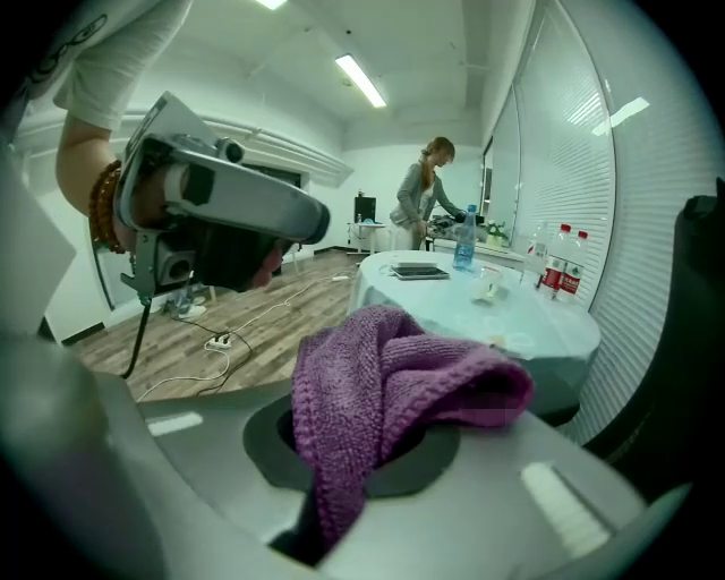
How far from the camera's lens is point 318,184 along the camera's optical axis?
358.5 centimetres

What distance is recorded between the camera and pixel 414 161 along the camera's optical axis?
3028mm

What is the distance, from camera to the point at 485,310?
294mm

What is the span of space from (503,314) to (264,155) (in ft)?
11.770

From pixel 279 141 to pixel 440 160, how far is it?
2.391 metres

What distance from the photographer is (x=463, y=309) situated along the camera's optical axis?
0.298 meters

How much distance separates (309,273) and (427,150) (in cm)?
235.0

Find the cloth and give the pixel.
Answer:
[385,380]

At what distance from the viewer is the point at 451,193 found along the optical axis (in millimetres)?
2916

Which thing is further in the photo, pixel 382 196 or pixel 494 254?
pixel 382 196

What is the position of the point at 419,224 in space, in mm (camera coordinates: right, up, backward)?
(494, 478, -1285)

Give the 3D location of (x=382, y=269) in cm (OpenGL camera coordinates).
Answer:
(7.3, 4.7, -50.9)

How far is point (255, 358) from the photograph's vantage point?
40.50 inches

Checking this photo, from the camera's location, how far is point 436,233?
1268mm

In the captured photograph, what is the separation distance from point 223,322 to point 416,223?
75.77 inches

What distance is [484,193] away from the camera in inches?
100.71

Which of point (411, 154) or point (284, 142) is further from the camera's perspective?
point (411, 154)

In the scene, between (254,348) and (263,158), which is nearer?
(254,348)
